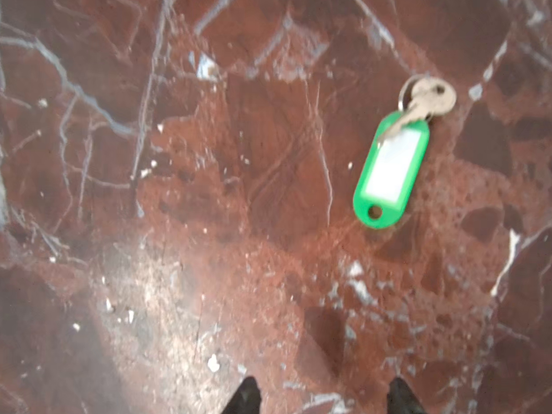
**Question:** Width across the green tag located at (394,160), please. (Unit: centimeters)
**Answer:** 2.2

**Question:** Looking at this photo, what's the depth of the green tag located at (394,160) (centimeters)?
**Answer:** 12.5

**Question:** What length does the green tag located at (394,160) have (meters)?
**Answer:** 0.043

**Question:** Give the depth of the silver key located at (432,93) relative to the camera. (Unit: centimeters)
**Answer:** 12.8

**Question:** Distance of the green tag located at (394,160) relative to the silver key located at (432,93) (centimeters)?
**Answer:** 3.3

